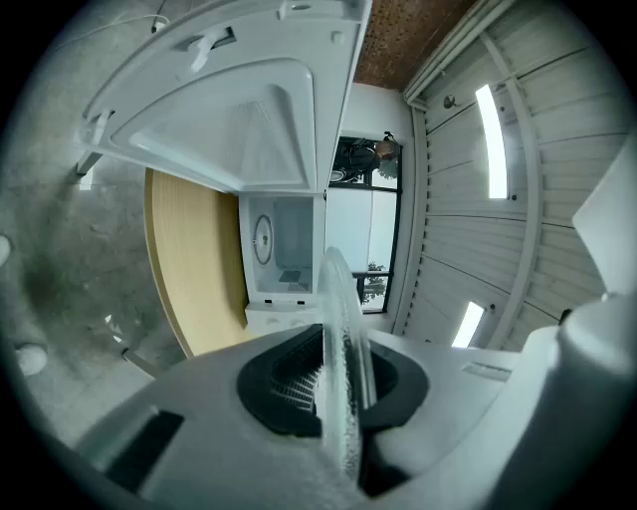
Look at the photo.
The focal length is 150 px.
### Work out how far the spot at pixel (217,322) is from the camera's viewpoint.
0.30 meters

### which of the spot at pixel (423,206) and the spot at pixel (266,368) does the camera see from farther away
The spot at pixel (423,206)

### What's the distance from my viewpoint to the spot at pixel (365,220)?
2.74 meters

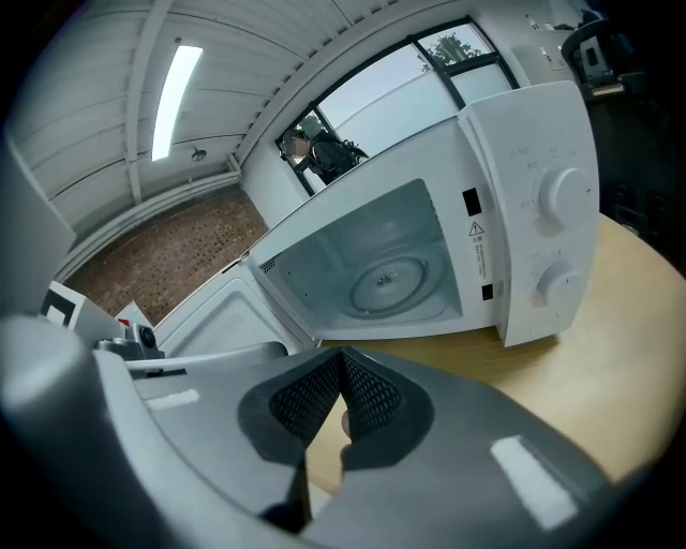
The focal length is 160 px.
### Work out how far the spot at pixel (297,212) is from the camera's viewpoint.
0.17 meters

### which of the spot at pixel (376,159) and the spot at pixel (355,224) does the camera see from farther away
The spot at pixel (355,224)

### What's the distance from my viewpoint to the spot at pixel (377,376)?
0.07 meters

